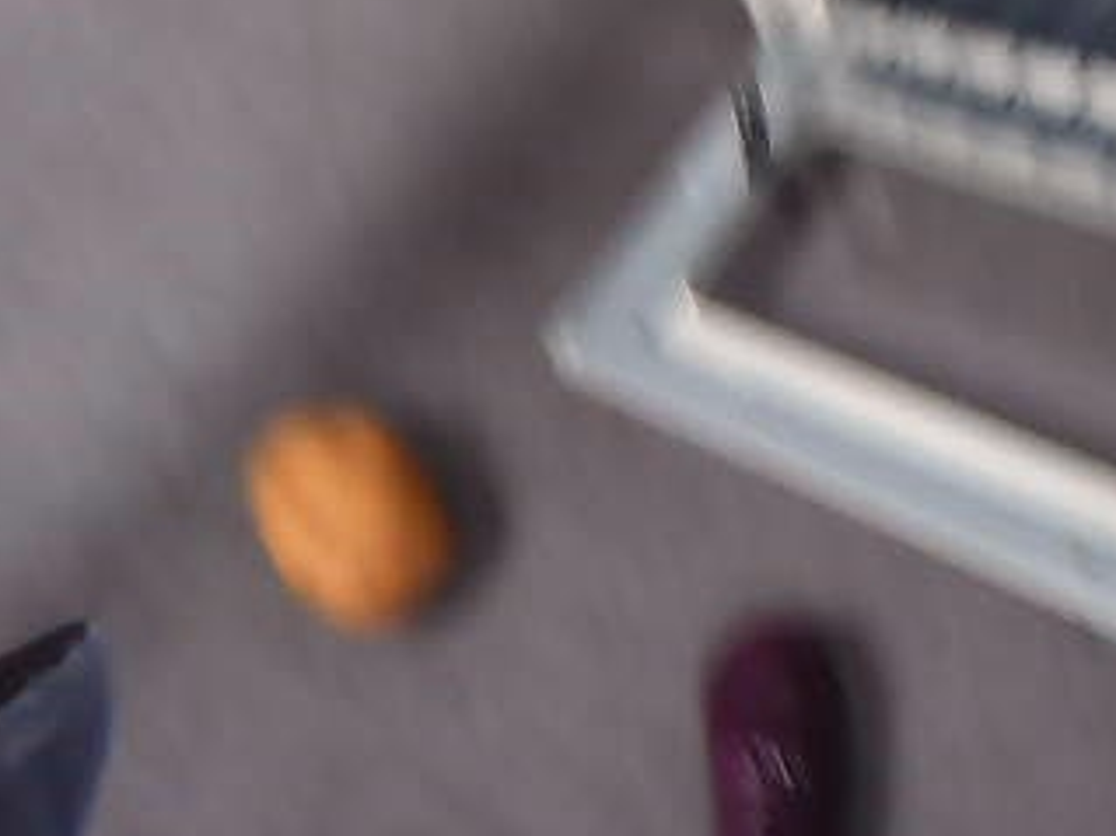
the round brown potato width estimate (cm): 6.0
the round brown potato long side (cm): 8.7
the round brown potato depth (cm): 54.3
